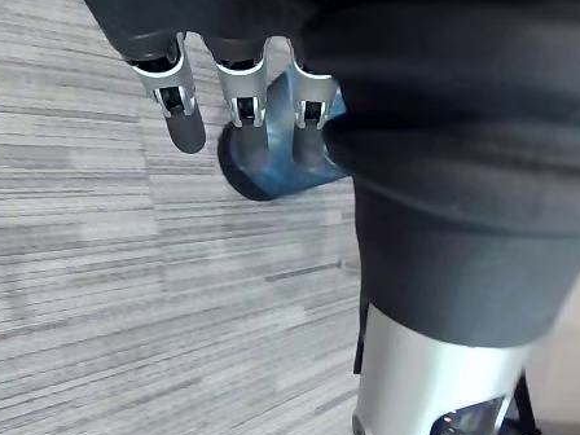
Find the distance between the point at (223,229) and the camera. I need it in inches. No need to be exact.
27 inches
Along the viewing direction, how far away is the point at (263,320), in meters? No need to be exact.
0.71 meters
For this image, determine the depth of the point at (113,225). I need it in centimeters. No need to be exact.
59 centimeters
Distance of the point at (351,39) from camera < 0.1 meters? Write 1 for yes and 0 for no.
1
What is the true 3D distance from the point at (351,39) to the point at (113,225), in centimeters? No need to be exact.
59 centimeters
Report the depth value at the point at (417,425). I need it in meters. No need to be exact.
0.08 meters
